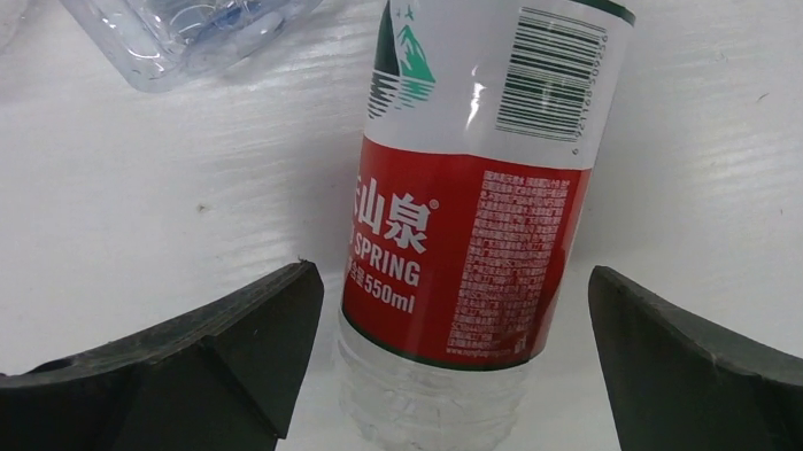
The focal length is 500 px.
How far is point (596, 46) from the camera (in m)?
0.107
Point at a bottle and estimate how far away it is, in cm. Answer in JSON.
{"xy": [507, 18], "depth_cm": 10.2}
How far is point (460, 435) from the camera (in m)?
0.132
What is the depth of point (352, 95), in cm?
16.1
